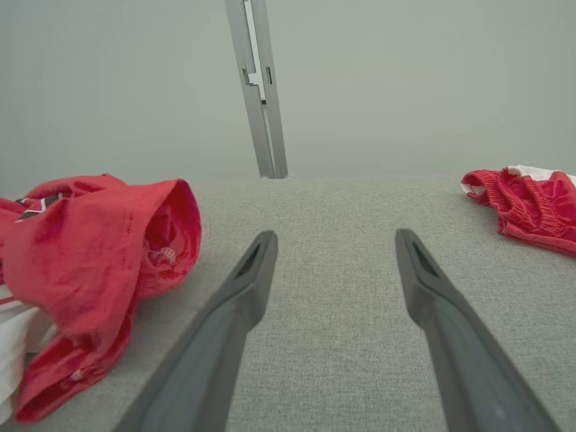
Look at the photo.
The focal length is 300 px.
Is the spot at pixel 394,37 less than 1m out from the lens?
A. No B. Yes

B

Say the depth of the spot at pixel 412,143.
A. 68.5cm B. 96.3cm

A

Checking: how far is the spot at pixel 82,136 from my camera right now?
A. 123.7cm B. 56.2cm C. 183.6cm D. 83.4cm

D

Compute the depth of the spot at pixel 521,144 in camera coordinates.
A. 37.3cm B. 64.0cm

B

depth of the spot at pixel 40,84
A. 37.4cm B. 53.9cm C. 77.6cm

C

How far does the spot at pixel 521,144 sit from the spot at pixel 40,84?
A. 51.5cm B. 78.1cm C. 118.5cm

C

